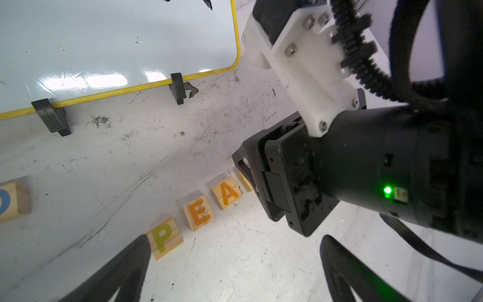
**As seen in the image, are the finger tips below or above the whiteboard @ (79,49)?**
Below.

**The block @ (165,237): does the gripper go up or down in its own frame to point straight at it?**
Down.

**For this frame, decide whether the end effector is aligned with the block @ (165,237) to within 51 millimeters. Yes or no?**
No.

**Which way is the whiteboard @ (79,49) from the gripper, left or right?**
Left.

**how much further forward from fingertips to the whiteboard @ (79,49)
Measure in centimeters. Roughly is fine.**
About 15 centimeters.

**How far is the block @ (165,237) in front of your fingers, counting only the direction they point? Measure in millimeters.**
About 59 millimeters.

